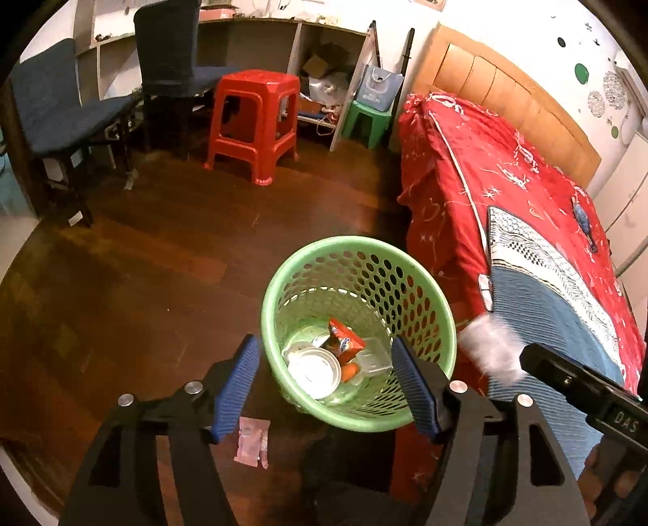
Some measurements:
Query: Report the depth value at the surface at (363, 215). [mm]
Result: ~1069 millimeters
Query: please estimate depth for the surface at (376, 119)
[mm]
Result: ~1333 millimeters
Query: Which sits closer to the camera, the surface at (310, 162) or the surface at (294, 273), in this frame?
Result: The surface at (294, 273)
